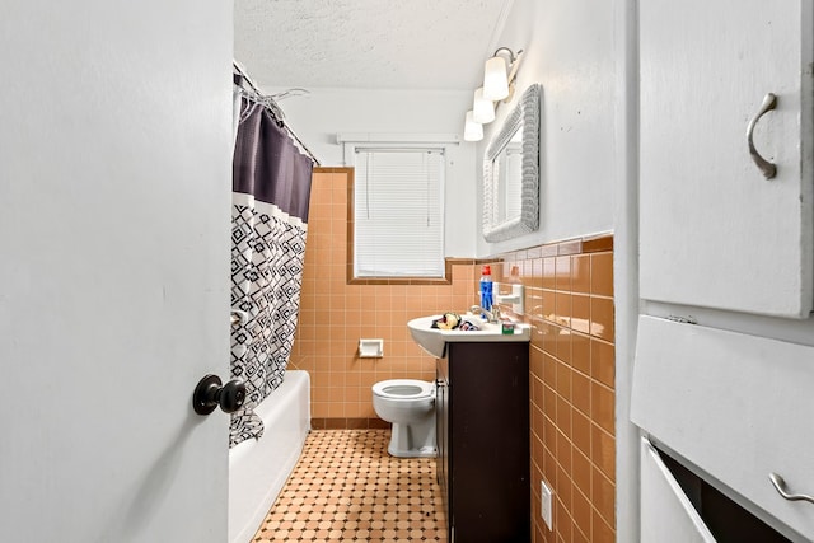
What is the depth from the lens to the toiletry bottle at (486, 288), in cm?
213.9
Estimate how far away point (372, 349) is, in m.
2.703
